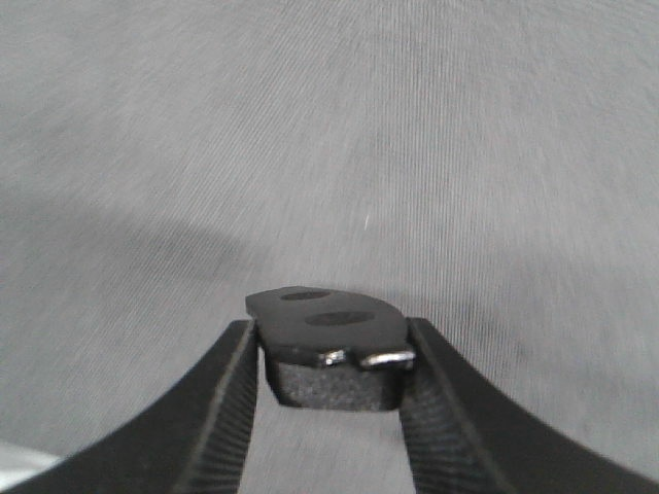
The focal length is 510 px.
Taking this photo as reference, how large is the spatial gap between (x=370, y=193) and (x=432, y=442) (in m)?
0.135

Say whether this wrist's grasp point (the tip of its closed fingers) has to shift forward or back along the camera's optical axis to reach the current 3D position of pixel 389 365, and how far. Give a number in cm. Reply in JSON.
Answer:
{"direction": "back", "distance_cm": 2.3}

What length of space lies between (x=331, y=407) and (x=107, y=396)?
200 millimetres

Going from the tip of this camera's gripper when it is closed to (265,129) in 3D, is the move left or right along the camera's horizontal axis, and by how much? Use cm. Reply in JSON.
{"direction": "left", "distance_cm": 2.6}

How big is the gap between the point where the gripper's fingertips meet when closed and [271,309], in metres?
0.027

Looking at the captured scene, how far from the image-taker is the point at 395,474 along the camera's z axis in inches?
10.63

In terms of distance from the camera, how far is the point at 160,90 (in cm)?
20.6

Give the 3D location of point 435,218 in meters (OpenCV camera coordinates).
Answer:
(0.046, -0.005, 0.220)

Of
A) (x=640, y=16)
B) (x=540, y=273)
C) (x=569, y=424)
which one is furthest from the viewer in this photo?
(x=569, y=424)

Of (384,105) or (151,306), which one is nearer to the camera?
(384,105)

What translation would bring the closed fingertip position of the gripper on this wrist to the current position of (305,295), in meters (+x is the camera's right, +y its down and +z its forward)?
(-0.008, -0.008, 0.047)

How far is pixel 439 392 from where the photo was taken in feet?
0.283

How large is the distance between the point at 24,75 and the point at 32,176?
0.042 metres

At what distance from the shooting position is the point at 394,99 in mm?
200

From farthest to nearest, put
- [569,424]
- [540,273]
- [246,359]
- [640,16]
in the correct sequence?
[569,424]
[540,273]
[640,16]
[246,359]

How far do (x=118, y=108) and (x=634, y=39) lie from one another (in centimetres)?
20.4

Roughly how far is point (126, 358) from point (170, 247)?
6.5cm

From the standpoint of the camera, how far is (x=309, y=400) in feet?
0.326

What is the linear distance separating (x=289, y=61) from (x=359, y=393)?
5.65 inches

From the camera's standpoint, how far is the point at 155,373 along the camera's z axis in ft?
0.827

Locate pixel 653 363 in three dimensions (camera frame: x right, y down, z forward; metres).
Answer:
(0.151, 0.063, 0.240)

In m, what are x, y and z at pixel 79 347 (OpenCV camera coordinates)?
(-0.121, 0.057, 0.248)

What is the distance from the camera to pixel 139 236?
227 mm

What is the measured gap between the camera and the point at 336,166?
21.1 cm

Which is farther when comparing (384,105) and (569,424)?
(569,424)

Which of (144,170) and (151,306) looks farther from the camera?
(151,306)

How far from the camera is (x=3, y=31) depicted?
201 mm
